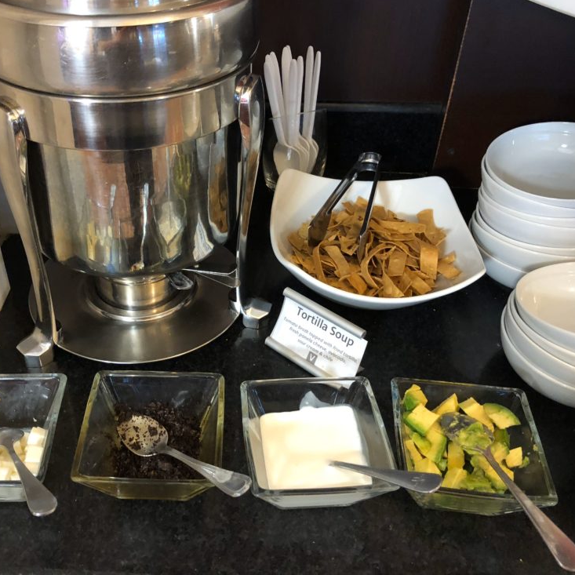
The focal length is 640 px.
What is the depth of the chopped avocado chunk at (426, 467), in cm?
55.4
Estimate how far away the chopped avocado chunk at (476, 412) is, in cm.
59.9
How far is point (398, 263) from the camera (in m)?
0.714
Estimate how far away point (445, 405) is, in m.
0.604
